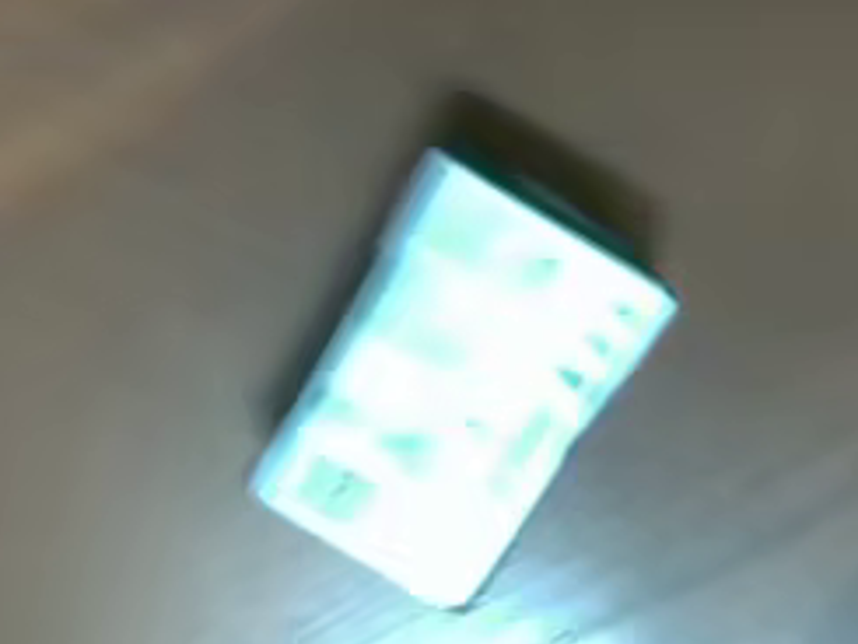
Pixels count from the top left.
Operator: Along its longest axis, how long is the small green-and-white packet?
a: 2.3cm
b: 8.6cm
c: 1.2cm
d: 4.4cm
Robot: b: 8.6cm
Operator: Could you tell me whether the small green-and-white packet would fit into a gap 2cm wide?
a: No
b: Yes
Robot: a: No
